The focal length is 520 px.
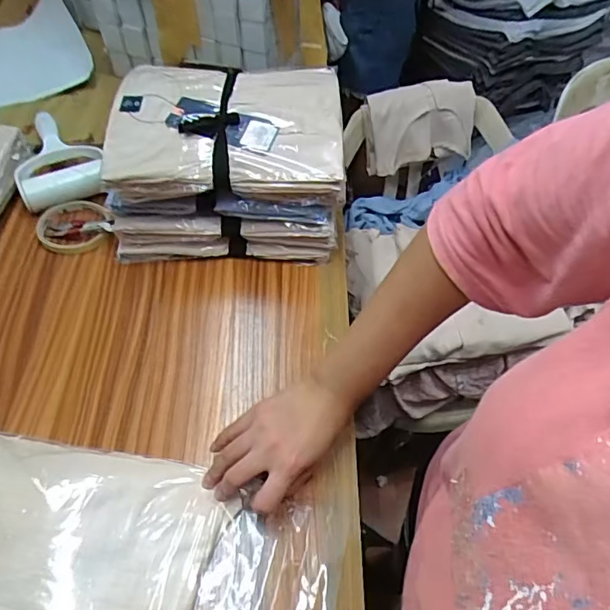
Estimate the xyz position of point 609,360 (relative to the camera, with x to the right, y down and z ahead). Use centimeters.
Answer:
(12.1, 2.2, 20.6)

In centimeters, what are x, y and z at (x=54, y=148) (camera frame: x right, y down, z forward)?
(-32.7, -20.4, 67.8)

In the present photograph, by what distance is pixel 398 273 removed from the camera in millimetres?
422

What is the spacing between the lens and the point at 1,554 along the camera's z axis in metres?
0.403

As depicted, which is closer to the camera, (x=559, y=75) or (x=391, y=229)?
(x=391, y=229)

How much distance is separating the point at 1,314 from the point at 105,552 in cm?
31.9

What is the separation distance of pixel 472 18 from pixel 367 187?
0.851m

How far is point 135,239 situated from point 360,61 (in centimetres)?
89.6

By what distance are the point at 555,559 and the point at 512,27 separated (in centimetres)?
156.8

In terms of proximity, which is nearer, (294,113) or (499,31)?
(294,113)

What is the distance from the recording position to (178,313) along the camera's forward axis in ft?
1.943

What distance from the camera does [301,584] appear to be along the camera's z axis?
0.432 metres

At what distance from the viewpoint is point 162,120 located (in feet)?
1.848

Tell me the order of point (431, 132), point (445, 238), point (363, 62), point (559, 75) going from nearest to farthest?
point (445, 238) → point (431, 132) → point (363, 62) → point (559, 75)

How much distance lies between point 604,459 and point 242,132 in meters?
0.473

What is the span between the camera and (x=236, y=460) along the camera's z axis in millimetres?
444

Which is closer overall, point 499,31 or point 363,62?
point 363,62

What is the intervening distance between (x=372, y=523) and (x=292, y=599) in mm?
884

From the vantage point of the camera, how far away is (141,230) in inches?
23.57

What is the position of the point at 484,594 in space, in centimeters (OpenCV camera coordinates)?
(7.6, 12.3, 22.0)

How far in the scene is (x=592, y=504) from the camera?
0.627 feet

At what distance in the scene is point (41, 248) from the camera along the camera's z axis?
63.8 centimetres

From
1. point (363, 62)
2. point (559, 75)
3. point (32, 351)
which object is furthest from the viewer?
point (559, 75)
